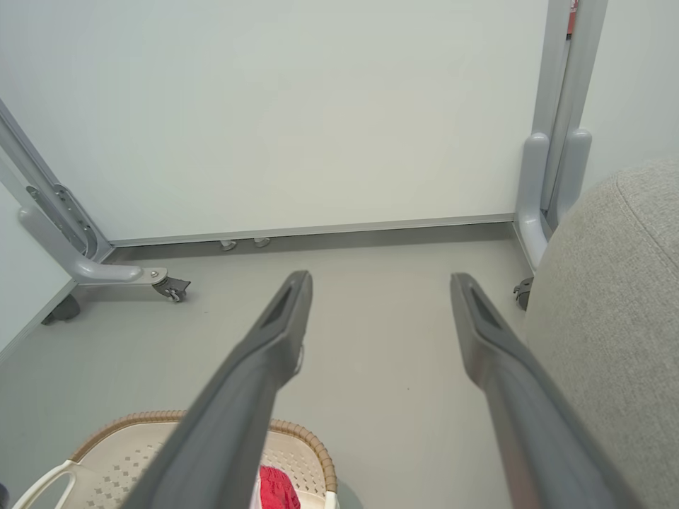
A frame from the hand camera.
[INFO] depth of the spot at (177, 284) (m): 0.735
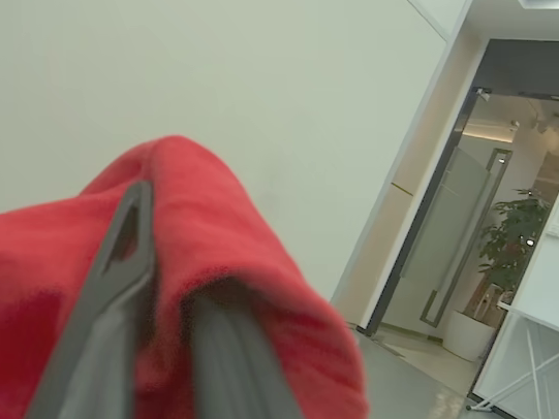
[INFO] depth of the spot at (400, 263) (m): 4.274
